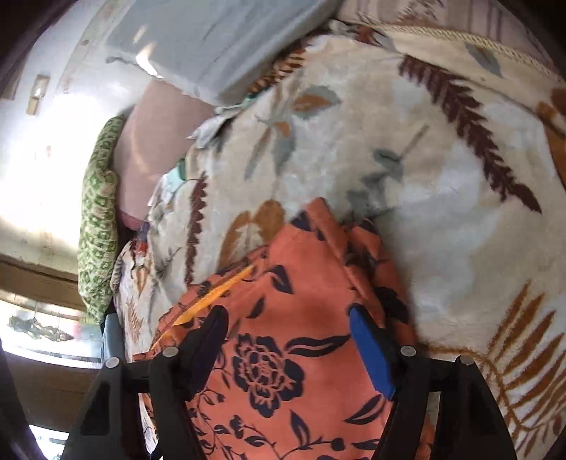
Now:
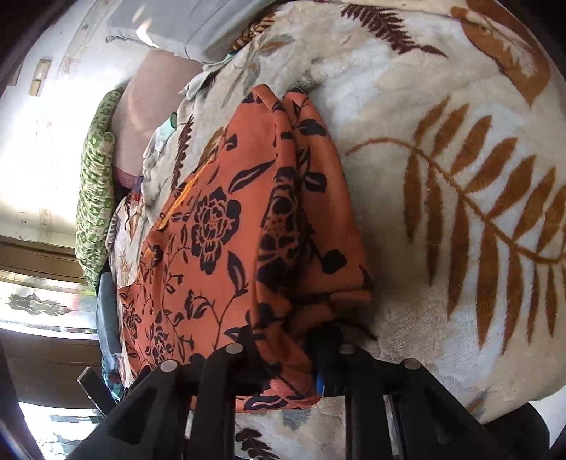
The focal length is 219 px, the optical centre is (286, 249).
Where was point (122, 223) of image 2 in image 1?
[127, 268]
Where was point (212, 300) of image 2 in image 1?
[272, 441]
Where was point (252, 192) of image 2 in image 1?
[320, 366]
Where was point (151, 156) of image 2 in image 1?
[157, 206]
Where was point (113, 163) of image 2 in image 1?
[116, 204]
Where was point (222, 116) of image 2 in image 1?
[246, 194]
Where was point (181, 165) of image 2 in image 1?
[197, 241]
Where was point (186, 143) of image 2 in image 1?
[201, 212]
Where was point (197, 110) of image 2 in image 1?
[212, 169]
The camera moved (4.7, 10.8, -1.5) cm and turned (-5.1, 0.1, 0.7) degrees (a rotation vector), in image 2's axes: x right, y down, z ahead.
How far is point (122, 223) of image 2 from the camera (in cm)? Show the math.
Same point in image 1: (127, 268)
Lens distortion: too large to triangulate
Depth ≈ 60.7 cm
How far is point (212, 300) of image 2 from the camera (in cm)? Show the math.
Same point in image 1: (272, 441)
Lens distortion: too large to triangulate
Depth ≈ 16.0 cm
